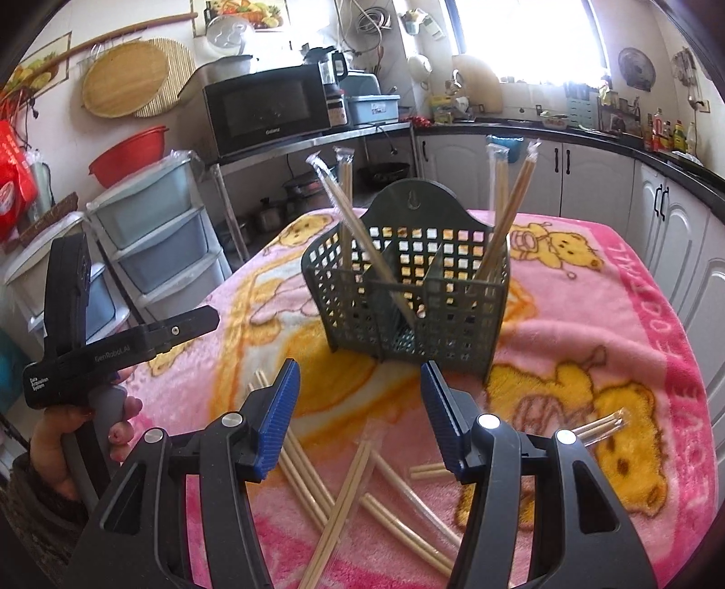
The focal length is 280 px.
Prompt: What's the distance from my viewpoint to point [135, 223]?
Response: Around 0.560 m.

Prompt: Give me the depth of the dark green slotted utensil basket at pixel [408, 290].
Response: Around 0.215 m.

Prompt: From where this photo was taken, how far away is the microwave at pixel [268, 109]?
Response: Around 0.694 m.

